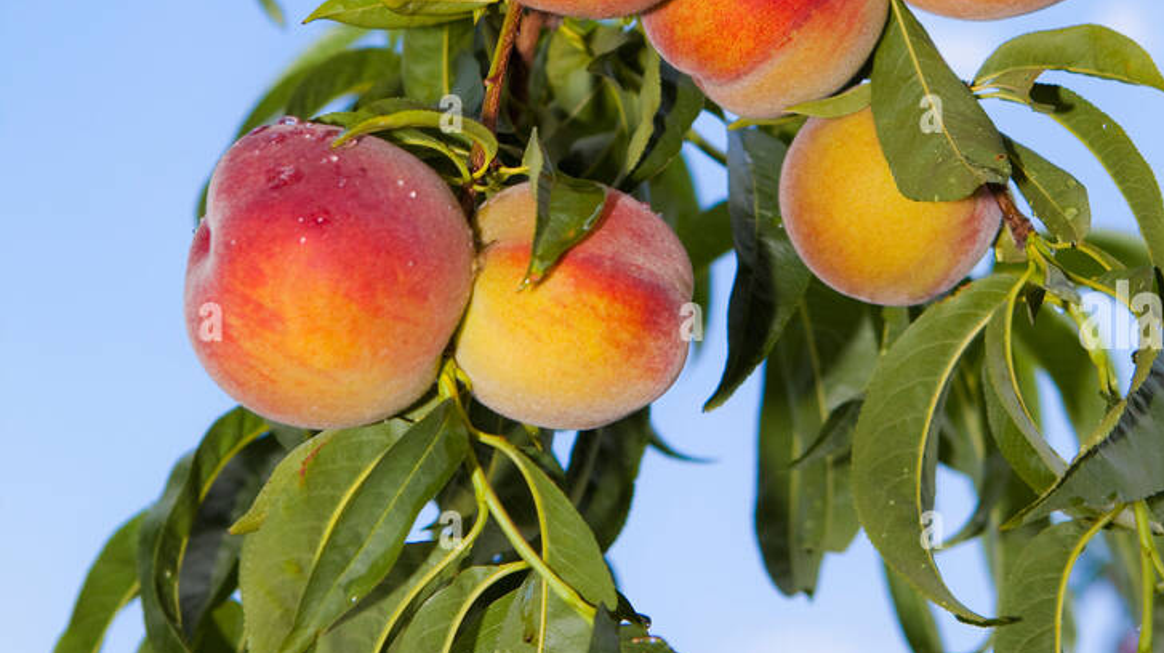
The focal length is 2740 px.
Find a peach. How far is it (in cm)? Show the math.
Position in the image: (325, 274)
Edge pixels: (319, 428), (330, 130)
Apparent size = √((330 - 319)² + (428 - 130)²) = 298 px
Actual size ≈ 7.3 cm
Distance = focal length · actual size / apparent size = 2740 · 7.3 / 298 = 67.1 cm
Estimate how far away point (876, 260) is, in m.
0.716
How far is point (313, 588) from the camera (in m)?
0.663
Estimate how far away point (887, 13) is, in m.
0.704
